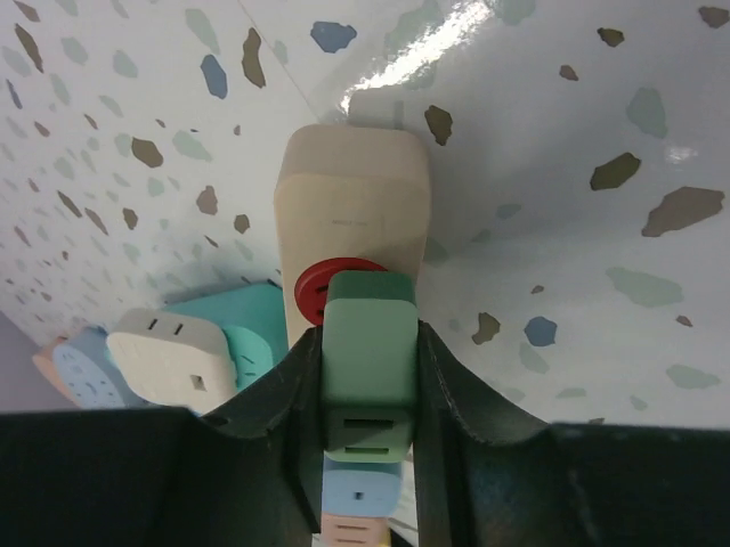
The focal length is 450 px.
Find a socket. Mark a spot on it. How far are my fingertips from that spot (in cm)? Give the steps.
Where the fingertips would meet: pixel (369, 334), depth ≈ 14.9 cm
Socket: pixel (171, 356), depth ≈ 20.9 cm
Forward = object depth − fingertip depth = 20.9 − 14.9 = 6.0 cm
Right of the fingertips ≈ -9.3 cm
Down from the fingertips ≈ 1.8 cm
Distance = √(forward² + right² + down²) = √(6.0² + (-9.3)² + 1.8²) = 11.2 cm
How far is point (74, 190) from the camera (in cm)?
27.3
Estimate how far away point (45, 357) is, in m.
0.465
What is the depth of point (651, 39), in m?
0.103
